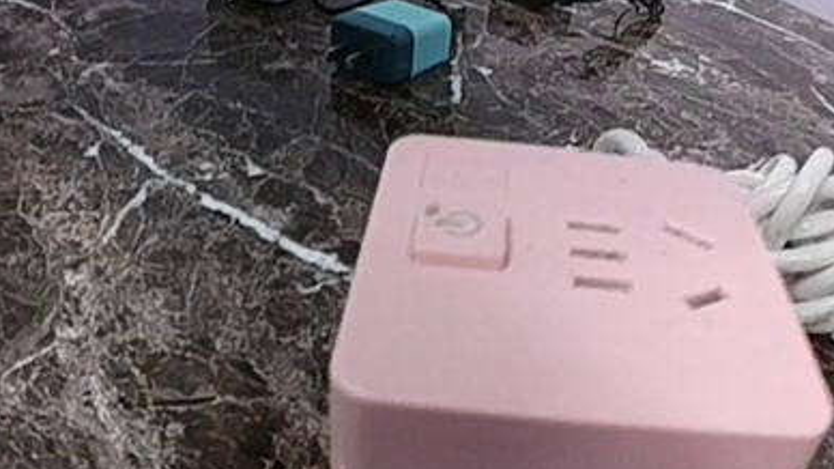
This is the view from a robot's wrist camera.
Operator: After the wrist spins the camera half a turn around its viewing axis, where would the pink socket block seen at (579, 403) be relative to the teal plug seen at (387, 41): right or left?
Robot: left
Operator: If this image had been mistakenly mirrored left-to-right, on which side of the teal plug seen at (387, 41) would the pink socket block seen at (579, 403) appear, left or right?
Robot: left
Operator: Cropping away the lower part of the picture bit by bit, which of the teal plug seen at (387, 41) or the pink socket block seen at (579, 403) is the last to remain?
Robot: the teal plug
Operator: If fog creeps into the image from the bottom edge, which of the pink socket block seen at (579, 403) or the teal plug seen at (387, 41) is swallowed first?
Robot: the pink socket block
